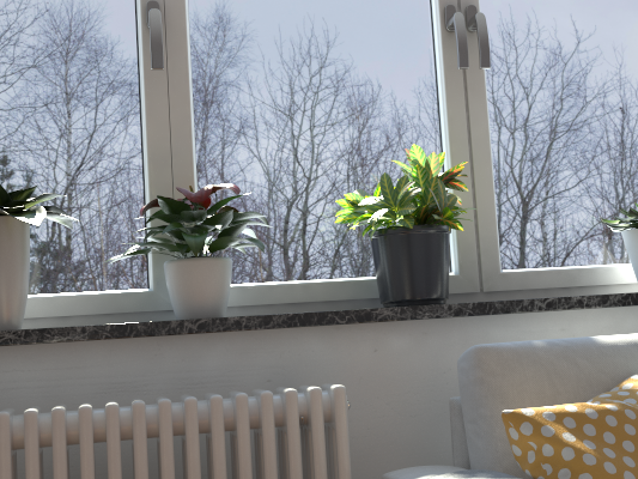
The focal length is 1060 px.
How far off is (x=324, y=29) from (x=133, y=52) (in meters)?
0.48

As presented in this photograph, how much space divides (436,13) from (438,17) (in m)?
0.01

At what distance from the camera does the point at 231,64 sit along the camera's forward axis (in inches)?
104

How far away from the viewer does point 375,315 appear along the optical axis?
235 centimetres

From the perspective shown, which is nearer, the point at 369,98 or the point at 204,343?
the point at 204,343

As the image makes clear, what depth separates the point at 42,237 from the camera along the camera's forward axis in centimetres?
251

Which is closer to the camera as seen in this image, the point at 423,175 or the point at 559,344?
the point at 559,344

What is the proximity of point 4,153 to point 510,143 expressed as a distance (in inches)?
49.8

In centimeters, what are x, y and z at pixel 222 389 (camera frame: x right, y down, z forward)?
(-21, 32, 230)

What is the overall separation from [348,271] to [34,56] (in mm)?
915

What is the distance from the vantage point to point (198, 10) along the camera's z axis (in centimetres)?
264

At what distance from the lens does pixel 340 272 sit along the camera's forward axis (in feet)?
8.68

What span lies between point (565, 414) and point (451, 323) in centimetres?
65

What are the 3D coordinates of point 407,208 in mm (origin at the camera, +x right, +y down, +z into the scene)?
(199, -68, 2372)

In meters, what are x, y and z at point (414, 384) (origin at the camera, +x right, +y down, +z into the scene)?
(0.22, 0.33, 2.39)

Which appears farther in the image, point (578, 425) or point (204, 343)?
point (204, 343)

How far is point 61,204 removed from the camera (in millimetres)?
2529

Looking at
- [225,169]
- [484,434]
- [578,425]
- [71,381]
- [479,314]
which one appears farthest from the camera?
[225,169]

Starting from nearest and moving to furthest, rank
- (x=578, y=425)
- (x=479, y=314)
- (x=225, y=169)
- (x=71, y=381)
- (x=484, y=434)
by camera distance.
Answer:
(x=578, y=425) < (x=484, y=434) < (x=71, y=381) < (x=479, y=314) < (x=225, y=169)

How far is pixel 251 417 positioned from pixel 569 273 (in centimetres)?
102

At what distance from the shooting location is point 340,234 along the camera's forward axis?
2653 millimetres

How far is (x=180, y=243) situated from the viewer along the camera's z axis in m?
2.30

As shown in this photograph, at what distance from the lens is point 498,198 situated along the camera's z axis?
2.75 meters
